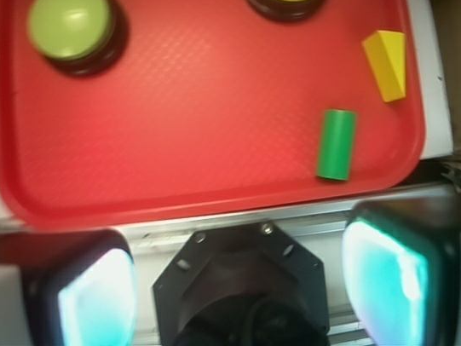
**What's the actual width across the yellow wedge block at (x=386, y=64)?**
3.3cm

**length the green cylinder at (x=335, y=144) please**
6.5cm

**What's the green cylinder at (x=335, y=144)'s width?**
2.9cm

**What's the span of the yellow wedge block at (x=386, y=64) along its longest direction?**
7.0cm

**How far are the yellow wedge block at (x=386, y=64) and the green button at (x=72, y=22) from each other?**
29.4cm

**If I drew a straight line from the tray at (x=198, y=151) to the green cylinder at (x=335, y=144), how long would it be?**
13.0cm

